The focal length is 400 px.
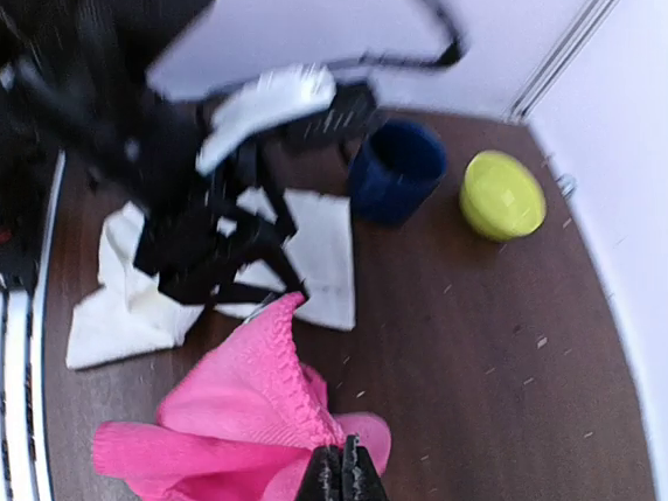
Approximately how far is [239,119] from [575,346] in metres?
0.473

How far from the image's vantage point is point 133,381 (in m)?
0.298

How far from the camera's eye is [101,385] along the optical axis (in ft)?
0.943

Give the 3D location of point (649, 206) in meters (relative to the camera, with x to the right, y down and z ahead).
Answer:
(0.457, -0.064, 0.444)

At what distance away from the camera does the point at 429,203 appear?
467 millimetres

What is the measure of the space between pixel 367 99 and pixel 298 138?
0.124 ft

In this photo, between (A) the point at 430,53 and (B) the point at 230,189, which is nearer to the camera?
(B) the point at 230,189

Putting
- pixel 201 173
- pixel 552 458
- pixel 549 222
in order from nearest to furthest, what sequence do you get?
pixel 201 173 → pixel 552 458 → pixel 549 222

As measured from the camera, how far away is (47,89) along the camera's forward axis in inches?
4.66

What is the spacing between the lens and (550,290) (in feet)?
1.512

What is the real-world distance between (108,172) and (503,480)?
429 millimetres

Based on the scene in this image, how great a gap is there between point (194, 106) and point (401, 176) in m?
0.275

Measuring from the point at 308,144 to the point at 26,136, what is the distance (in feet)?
0.859

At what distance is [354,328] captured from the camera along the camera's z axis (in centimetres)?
37.3

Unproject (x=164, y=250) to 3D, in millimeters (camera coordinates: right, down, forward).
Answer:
(-82, 0, 180)

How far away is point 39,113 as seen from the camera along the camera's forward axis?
131mm

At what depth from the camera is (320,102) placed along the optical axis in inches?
6.85

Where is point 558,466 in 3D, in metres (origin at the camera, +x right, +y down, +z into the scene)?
(0.256, 0.246, 0.354)

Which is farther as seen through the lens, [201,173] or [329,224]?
[329,224]

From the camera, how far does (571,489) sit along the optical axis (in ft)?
1.128

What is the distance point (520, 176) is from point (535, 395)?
0.893 ft

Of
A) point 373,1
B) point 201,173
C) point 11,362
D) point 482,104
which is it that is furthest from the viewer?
point 482,104

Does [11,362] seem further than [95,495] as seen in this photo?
Yes
